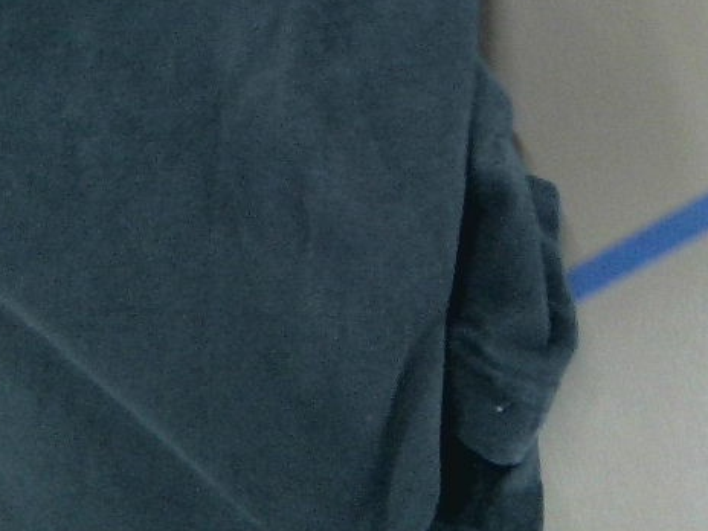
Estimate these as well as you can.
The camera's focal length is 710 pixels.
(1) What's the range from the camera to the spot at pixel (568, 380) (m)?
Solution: about 0.210 m
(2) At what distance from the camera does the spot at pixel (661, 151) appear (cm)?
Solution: about 18.8 cm
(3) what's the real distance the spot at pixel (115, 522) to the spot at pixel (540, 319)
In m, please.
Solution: about 0.139 m
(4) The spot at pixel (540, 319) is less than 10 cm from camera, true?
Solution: no
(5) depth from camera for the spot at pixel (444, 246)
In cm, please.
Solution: about 18.1 cm
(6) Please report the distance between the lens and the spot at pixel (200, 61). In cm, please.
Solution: about 18.9 cm
